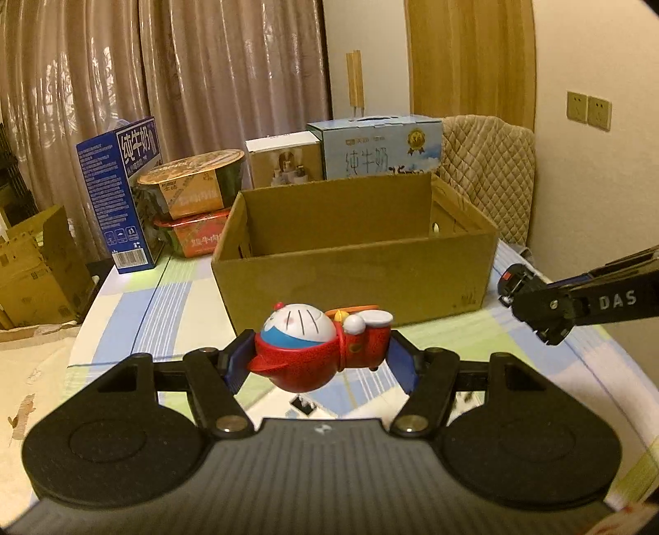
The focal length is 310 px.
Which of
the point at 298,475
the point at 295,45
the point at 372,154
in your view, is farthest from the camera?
the point at 295,45

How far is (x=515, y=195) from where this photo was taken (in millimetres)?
812

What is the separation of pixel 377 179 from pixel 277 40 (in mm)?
1158

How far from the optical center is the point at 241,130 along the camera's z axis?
136.3 centimetres

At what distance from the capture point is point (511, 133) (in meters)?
0.73

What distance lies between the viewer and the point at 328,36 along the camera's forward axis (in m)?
1.15

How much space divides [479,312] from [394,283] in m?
0.16

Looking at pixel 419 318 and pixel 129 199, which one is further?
pixel 129 199

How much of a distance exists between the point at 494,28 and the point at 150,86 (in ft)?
4.56

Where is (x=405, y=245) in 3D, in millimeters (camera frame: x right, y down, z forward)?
(87, -16, 316)

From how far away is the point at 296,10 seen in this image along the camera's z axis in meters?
1.12

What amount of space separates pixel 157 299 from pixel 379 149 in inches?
19.60

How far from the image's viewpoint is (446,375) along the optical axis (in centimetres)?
8.1

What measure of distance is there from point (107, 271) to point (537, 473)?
1.82 m

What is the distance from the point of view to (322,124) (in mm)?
586

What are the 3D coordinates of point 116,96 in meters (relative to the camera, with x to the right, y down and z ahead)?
(-1.017, -0.814, 1.104)

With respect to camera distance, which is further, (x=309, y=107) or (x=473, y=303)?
(x=309, y=107)

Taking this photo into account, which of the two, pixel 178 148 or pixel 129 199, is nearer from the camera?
pixel 129 199

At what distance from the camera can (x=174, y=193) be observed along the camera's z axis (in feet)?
1.56

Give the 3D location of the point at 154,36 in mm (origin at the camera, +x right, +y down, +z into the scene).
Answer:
(-768, -1028, 961)

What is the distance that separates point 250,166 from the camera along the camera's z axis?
0.53 metres

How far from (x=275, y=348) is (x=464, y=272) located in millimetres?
295

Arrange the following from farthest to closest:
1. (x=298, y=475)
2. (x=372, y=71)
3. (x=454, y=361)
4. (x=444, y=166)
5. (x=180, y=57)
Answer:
(x=180, y=57), (x=372, y=71), (x=444, y=166), (x=454, y=361), (x=298, y=475)
